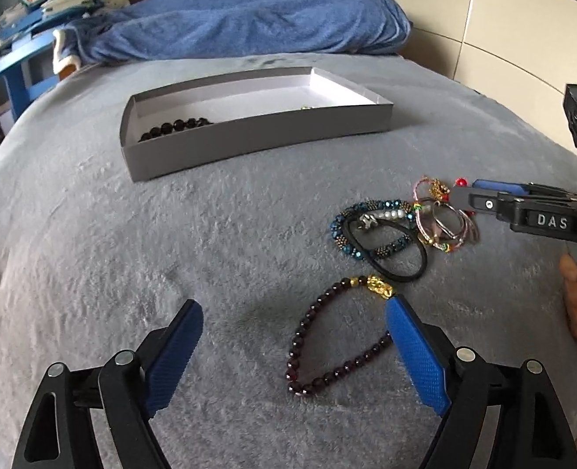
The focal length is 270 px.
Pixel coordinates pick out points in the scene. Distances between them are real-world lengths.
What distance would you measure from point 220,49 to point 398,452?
1025mm

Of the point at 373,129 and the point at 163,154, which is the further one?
the point at 373,129

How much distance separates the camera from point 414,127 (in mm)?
325

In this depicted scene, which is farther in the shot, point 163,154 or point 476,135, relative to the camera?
point 476,135

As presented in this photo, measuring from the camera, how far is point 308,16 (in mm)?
765

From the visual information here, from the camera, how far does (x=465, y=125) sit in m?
0.371

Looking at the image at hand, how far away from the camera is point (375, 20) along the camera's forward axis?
0.731m

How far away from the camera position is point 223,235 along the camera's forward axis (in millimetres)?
169

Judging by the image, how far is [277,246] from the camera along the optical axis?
165mm

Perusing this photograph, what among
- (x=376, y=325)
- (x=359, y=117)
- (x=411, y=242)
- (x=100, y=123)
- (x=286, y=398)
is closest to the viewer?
(x=286, y=398)

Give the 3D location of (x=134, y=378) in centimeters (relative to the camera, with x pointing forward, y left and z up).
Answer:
(6.2, 4.5, -4.2)

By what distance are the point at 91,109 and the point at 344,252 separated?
0.504m

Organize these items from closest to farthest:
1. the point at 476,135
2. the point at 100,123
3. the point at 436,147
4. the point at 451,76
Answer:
the point at 436,147, the point at 100,123, the point at 476,135, the point at 451,76

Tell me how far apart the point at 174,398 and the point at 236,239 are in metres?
0.101

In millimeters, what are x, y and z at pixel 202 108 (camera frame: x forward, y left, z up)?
(325, 117, 170)

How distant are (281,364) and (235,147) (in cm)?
18.3

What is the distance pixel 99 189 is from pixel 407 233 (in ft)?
0.842

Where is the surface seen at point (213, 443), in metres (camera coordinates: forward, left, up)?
(0.085, 0.032, -0.087)

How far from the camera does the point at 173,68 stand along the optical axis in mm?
544

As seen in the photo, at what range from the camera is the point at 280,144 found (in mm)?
248

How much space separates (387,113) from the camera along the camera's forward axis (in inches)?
10.96

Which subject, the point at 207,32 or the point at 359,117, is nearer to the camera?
the point at 359,117

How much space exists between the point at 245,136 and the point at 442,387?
0.225 meters
